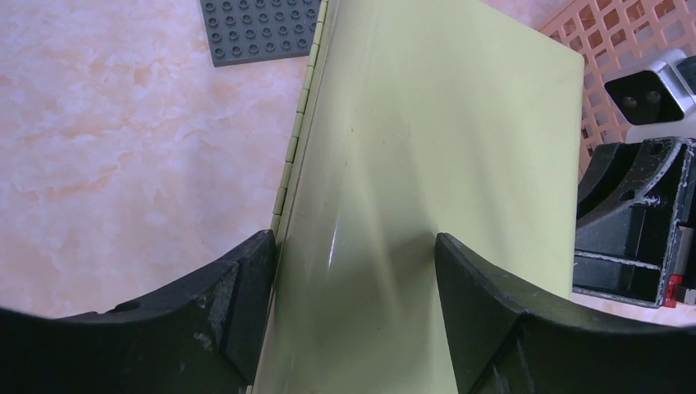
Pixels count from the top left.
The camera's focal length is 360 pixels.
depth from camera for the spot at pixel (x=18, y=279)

282mm

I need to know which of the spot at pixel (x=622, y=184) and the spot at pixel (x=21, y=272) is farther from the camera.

The spot at pixel (x=21, y=272)

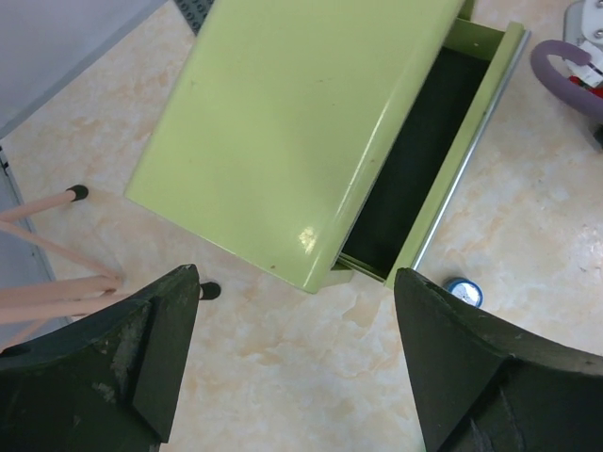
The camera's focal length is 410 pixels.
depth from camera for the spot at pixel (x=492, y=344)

80mm

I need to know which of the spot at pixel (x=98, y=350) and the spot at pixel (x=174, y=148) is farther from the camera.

The spot at pixel (x=174, y=148)

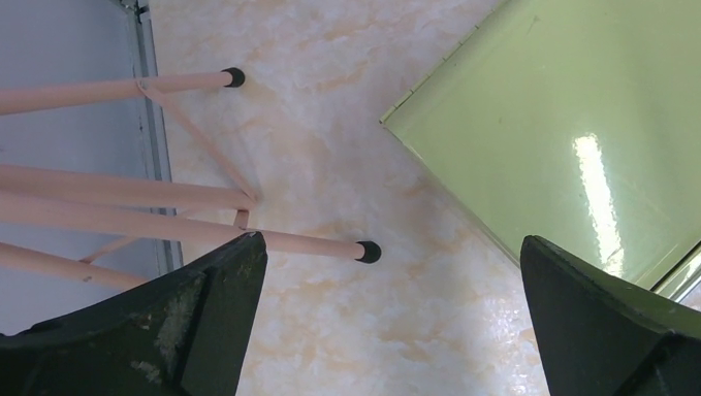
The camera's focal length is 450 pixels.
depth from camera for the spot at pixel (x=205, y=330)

108mm

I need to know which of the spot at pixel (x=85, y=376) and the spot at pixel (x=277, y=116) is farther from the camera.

The spot at pixel (x=277, y=116)

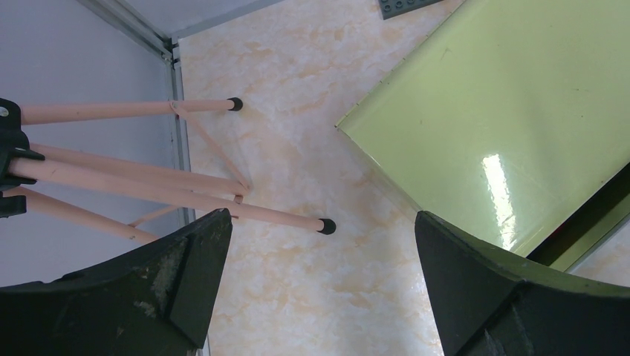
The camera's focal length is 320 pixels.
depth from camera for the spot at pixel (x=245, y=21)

507mm

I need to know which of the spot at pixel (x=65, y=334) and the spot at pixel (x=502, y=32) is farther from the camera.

The spot at pixel (x=502, y=32)

